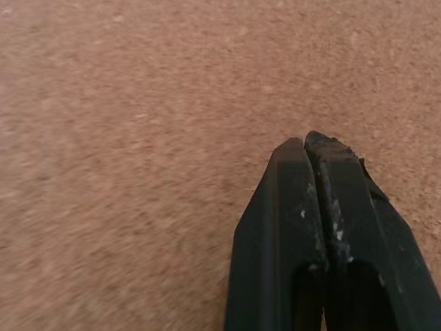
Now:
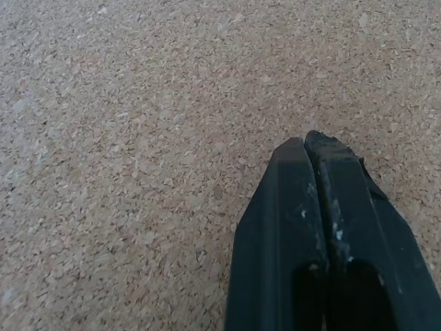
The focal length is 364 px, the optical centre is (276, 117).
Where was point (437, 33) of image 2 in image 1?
[417, 53]
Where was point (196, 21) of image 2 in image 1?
[205, 32]
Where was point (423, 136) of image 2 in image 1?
[400, 143]
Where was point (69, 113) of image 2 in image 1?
[93, 113]
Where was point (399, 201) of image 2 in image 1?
hidden
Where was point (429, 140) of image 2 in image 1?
[405, 146]
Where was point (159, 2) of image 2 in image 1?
[171, 12]
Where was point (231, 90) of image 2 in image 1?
[237, 97]
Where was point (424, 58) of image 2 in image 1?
[405, 75]
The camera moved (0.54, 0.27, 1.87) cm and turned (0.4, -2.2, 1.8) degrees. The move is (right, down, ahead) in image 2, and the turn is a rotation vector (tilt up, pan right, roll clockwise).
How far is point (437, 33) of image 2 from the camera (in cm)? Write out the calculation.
Same point in image 1: (417, 53)
Lens distortion: small
Without the rotation = (417, 53) rotated by (-0.4, 2.2, -1.8) degrees = (431, 50)
Disparity in y = 50 - 33 = 17 px
Pixels from centre = 50 - 117 = -67 px
Depth = (focal length * move down - pixels from centre * move ahead) / disparity = (364 * 0.27 - (-67) * 1.87) / 17 = (98.28 - (-125.29)) / 17 = 223.57 / 17 = 13.2 cm
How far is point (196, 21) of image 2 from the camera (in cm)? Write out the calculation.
Same point in image 1: (205, 32)
Lens distortion: small
Without the rotation = (205, 32) rotated by (-0.4, 2.2, -1.8) degrees = (217, 37)
Disparity in x = 217 - 196 = 21 px
Pixels from centre = 217 - 276 = -59 px
Depth = (focal length * move right - pixels from centre * move ahead) / disparity = (364 * 0.54 - (-59) * 1.87) / 21 = (196.56 - (-110.33)) / 21 = 306.89 / 21 = 14.6 cm
